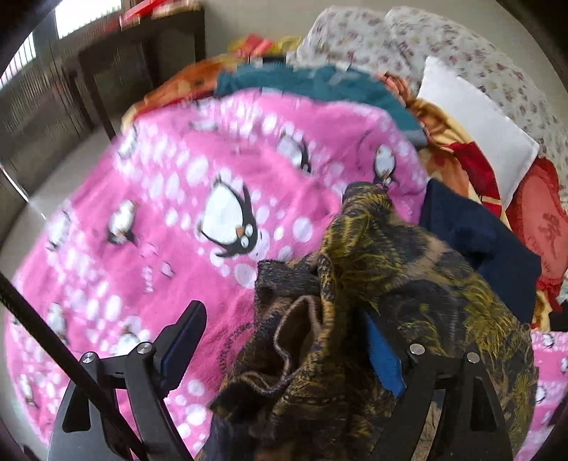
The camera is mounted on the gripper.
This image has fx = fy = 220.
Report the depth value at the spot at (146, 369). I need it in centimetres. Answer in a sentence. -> That's 5.5 cm.
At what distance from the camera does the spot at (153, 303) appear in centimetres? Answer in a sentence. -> The depth is 14.6 cm.
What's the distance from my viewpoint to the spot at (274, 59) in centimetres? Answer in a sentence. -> The spot at (274, 59) sits about 46.2 cm away.
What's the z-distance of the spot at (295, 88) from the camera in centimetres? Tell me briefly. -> 32.2 cm, roughly.
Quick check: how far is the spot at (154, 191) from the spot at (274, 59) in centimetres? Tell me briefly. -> Approximately 57.2 cm.
